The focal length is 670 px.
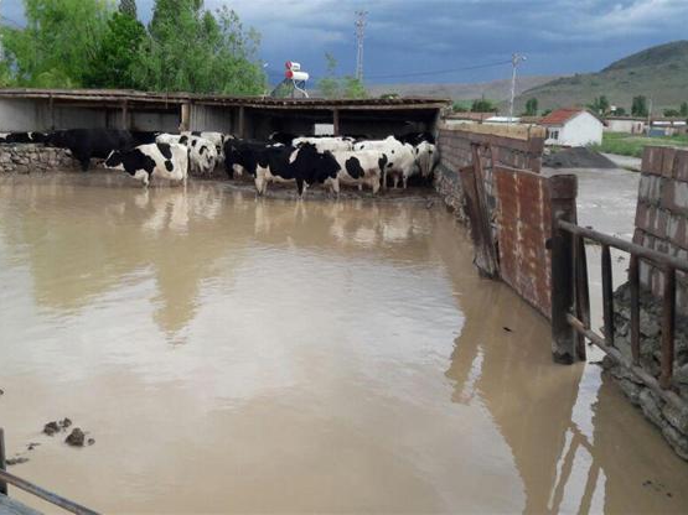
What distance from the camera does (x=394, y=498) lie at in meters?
3.60

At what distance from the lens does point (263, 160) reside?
1628cm

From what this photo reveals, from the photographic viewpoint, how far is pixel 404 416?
4592 mm

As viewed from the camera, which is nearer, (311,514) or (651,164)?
(311,514)

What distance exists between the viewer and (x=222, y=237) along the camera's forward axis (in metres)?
11.0

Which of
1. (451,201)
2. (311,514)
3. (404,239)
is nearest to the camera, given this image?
(311,514)

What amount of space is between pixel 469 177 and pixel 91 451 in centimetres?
568

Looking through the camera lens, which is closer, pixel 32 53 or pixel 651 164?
pixel 651 164

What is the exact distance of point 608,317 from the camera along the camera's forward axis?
186 inches

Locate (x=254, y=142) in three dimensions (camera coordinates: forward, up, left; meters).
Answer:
(19.64, 3.39, 2.64)

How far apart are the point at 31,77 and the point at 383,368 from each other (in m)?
41.9

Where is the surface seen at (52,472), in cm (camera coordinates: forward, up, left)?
(368, -121, 164)

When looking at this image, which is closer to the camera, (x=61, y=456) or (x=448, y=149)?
(x=61, y=456)

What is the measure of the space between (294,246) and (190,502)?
23.4 feet

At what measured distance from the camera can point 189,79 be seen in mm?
33234

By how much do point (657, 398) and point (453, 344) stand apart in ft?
6.52

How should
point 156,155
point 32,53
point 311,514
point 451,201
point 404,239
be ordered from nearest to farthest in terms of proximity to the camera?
point 311,514 < point 404,239 < point 451,201 < point 156,155 < point 32,53

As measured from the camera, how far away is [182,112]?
22.4 meters

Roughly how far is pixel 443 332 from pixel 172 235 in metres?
5.91

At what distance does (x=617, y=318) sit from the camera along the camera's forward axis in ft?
17.4

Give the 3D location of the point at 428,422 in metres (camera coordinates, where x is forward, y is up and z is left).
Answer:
(4.52, -1.11, -0.57)

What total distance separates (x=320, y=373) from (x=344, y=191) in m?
12.3

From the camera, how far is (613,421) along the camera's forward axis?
4644 millimetres
